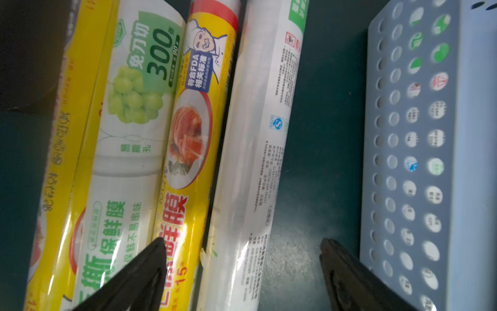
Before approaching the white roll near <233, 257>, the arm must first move 0.01 m to the left and 0.03 m down.
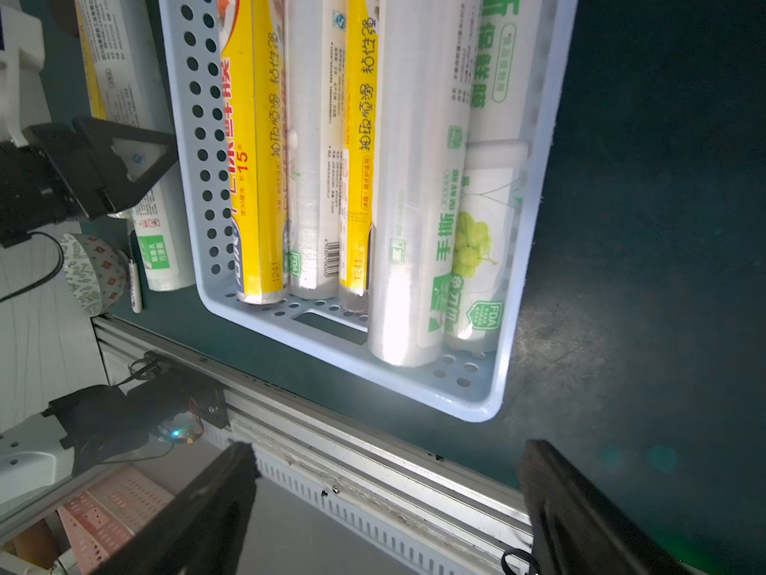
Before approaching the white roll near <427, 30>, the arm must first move 0.02 m to the right and 0.12 m up.
